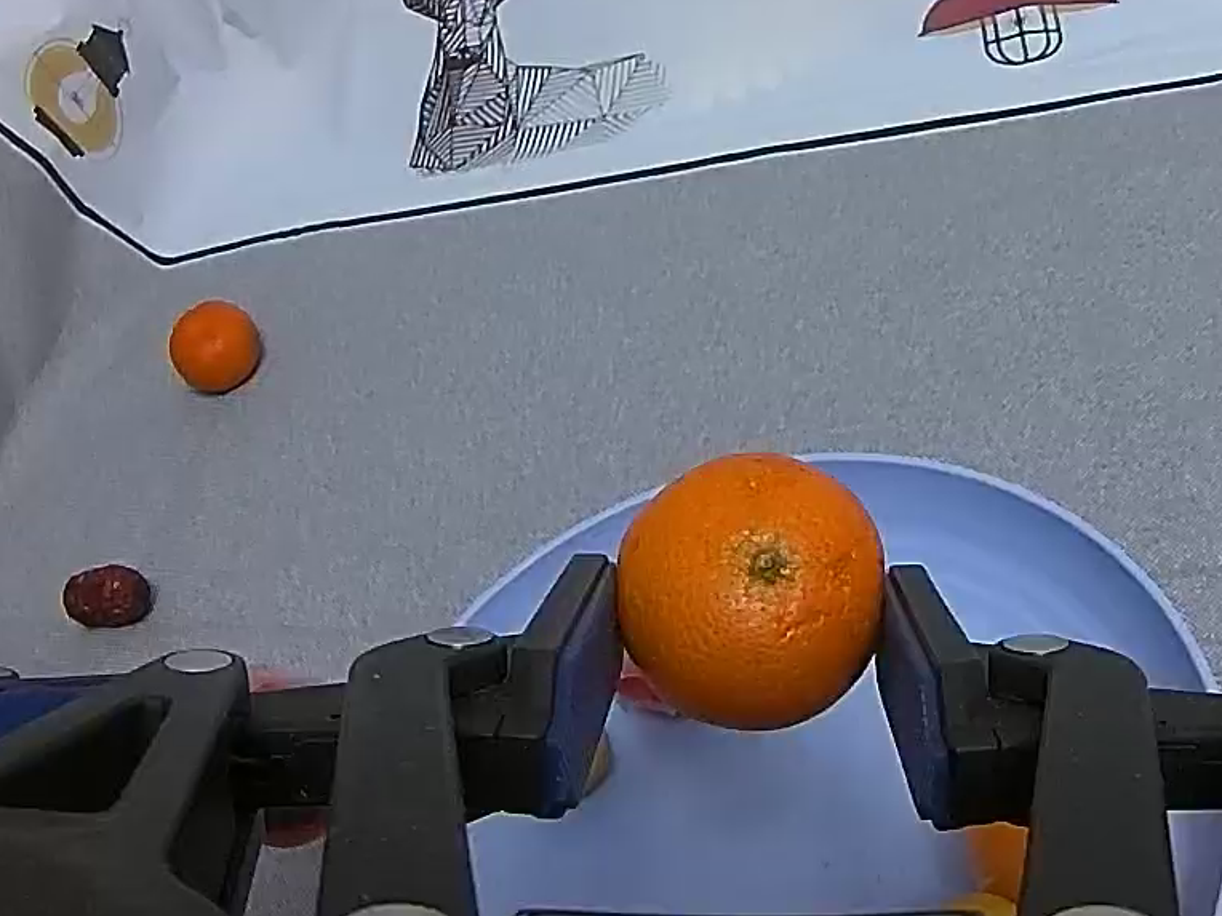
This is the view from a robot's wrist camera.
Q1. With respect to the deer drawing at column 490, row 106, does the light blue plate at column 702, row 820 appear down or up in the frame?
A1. down

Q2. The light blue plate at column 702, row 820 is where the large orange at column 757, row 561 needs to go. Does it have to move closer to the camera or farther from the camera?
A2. farther

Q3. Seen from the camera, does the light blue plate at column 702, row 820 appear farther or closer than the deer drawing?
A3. closer

